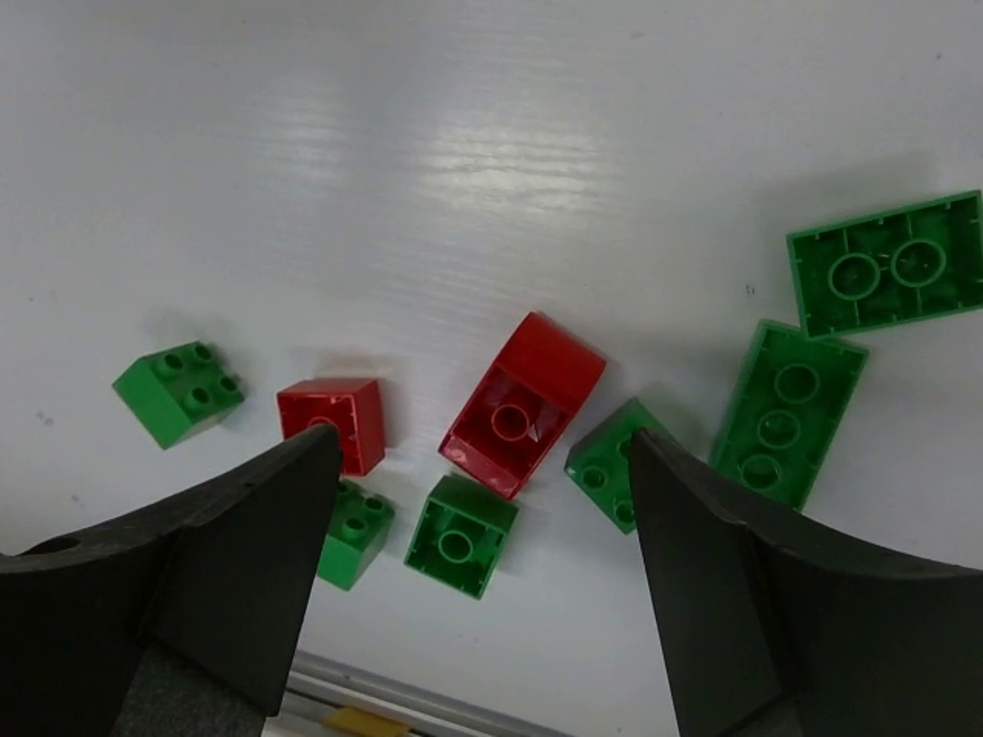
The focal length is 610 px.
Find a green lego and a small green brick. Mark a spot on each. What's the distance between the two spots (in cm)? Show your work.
Green lego: at (175, 390), depth ≈ 22.1 cm
Small green brick: at (363, 518), depth ≈ 23.2 cm
Gap across the image ≈ 8.3 cm
Depth gap = 23.2 - 22.1 = 1.1 cm
Straight-line distance = √(gap across the image² + depth gap²) = √(8.3² + 1.1²) = 8.4 cm
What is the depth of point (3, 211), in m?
0.252
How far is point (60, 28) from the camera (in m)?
0.226
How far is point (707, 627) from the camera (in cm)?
9.2
